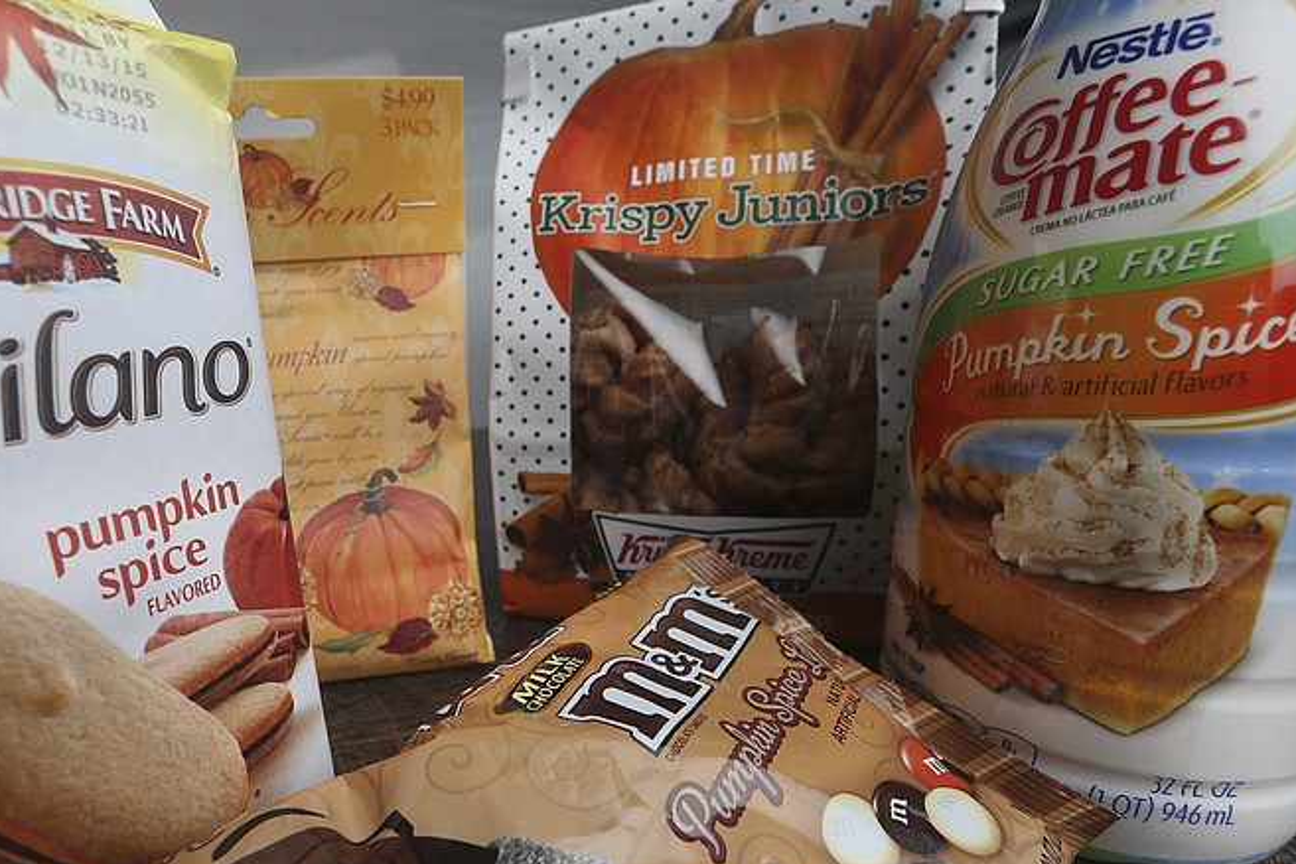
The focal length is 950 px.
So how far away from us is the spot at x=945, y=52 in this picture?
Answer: It's roughly 0.280 m from the lens.
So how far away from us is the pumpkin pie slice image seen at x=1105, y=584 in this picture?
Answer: It's roughly 0.213 m from the lens.
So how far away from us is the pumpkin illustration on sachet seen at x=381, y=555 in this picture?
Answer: It's roughly 0.314 m from the lens.
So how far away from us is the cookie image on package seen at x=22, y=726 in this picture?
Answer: It's roughly 0.173 m from the lens.
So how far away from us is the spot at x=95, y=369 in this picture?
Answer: It's roughly 0.184 m from the lens.
